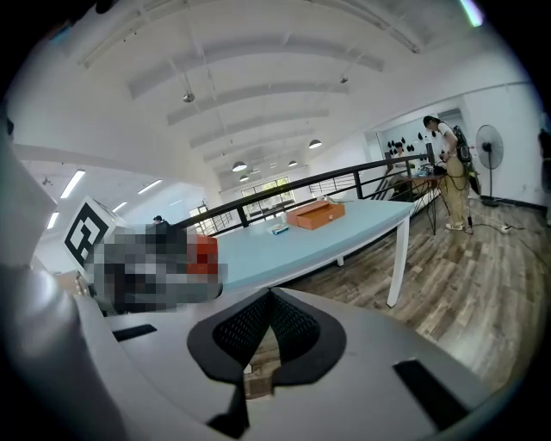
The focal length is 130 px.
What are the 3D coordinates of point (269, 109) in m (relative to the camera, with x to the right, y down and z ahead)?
(-0.114, -3.208, 2.929)

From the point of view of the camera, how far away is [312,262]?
41.4 cm

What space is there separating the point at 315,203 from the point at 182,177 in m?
4.121

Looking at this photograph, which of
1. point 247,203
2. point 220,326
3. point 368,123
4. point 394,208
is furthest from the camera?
point 368,123

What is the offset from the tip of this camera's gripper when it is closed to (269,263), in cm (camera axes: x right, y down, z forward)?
(-1.0, 8.0, 33.0)

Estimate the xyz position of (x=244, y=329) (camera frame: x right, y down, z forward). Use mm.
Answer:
(-19, 67, 68)

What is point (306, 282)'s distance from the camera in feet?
4.196

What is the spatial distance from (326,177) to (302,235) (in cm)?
92.8

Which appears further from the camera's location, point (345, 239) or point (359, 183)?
point (359, 183)

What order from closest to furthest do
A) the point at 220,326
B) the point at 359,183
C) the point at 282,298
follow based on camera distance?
the point at 220,326
the point at 282,298
the point at 359,183

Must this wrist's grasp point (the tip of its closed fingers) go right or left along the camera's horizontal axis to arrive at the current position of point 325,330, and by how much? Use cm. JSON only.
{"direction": "right", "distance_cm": 3.1}

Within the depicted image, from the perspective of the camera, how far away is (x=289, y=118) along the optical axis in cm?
338.3

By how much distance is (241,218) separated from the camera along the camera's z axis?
1.195 metres

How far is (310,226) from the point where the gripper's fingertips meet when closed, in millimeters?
526

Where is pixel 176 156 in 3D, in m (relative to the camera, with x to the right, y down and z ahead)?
(-2.706, -1.904, 2.874)

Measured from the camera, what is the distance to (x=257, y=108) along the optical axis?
279.8cm

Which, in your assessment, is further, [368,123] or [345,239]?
[368,123]

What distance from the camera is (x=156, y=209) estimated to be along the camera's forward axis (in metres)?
3.315

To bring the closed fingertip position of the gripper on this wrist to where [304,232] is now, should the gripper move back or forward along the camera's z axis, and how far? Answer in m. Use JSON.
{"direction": "forward", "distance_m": 0.496}

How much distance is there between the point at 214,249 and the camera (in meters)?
0.146

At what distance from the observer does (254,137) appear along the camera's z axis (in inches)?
145.42

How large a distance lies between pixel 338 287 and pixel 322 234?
87.2 cm

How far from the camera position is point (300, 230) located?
0.643m

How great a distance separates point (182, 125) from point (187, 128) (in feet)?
0.579

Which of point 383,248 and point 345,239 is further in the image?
point 383,248

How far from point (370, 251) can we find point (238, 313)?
69.84 inches

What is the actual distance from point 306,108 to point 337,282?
15.078 ft
